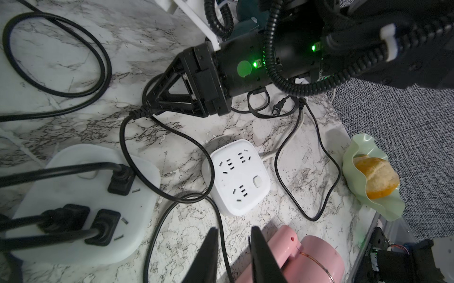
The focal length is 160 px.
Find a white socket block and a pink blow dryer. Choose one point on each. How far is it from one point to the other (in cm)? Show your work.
White socket block: pixel (242, 186), depth ~ 23.2 cm
Pink blow dryer: pixel (314, 264), depth ~ 22.1 cm
Difference across the image ~ 14.1 cm
Depth difference = 23.2 - 22.1 = 1.1 cm
Straight-line distance = sqrt(difference across the image**2 + depth difference**2) = sqrt(14.1**2 + 1.1**2) = 14.1 cm
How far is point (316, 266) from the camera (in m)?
0.219
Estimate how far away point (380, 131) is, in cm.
53.5
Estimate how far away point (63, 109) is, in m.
0.177
